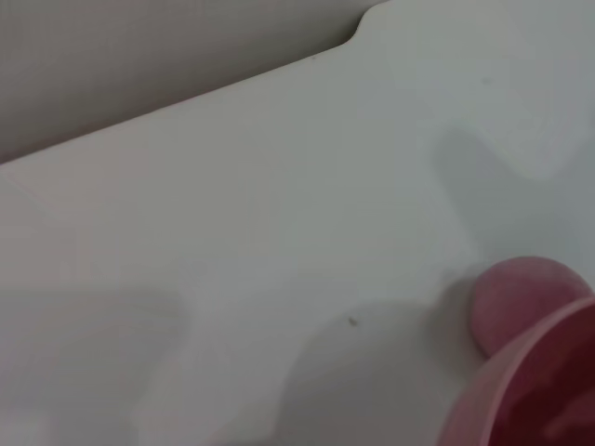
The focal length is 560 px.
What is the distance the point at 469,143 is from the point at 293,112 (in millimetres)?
128

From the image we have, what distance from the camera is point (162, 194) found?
0.31 metres

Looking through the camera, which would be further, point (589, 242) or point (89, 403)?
point (589, 242)

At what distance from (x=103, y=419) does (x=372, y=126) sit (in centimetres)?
24.5

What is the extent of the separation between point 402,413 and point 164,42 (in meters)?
0.24

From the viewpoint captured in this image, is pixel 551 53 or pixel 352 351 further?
pixel 551 53

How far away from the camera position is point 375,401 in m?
0.28

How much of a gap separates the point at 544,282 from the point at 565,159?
0.16 m

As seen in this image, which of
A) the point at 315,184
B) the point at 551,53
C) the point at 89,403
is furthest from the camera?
the point at 551,53

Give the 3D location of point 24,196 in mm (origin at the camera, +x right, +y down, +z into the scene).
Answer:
(-136, -15, 292)

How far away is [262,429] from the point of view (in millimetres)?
260

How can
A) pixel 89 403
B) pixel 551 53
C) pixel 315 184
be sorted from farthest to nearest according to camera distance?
pixel 551 53
pixel 315 184
pixel 89 403

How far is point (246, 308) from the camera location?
0.952ft

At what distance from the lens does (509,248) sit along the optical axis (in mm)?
355

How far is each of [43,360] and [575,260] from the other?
1.026ft

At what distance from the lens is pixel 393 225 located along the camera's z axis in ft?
1.13

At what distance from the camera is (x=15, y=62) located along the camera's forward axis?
280 millimetres

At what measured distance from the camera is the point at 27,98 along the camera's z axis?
11.95 inches

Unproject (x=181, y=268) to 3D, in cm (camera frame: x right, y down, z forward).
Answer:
(-5.7, 2.2, 29.3)

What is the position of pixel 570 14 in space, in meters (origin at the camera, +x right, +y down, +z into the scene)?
(0.257, -0.195, 0.526)

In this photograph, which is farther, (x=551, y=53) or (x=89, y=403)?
(x=551, y=53)

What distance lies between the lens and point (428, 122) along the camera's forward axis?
400 millimetres
